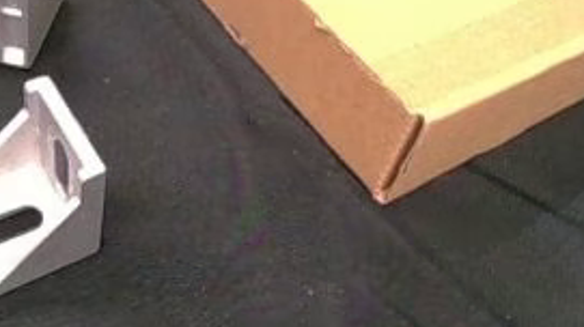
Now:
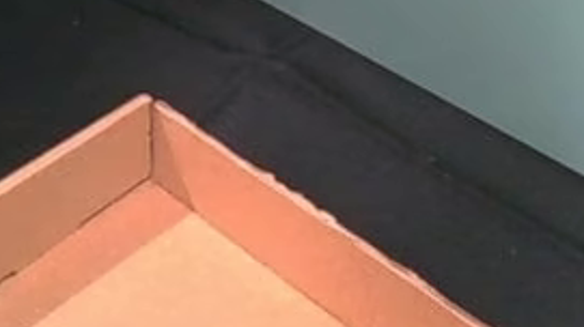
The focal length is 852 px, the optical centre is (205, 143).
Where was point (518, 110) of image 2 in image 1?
out of view
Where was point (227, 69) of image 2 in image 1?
out of view
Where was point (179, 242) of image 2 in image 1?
out of view
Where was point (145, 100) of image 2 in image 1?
out of view
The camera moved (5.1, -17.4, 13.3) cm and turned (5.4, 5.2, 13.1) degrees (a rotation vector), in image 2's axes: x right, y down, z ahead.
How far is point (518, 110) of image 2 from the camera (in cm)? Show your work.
Same point in image 1: out of view, so can't triangulate
Estimated depth ≈ 69.3 cm
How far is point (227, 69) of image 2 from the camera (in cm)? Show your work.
Same point in image 1: out of view, so can't triangulate
Estimated depth ≈ 37.9 cm
